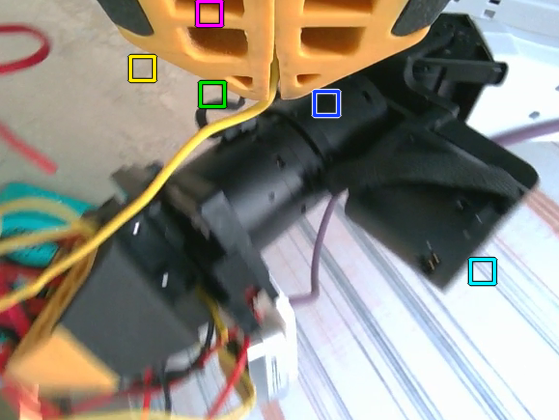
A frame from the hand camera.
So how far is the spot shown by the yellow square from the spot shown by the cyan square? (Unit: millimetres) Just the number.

524

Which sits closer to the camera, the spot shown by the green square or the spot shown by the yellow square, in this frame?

spot shown by the yellow square

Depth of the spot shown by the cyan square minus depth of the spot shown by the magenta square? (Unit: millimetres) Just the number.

484

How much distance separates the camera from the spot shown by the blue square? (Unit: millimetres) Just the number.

181

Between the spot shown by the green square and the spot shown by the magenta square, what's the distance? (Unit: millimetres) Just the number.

469

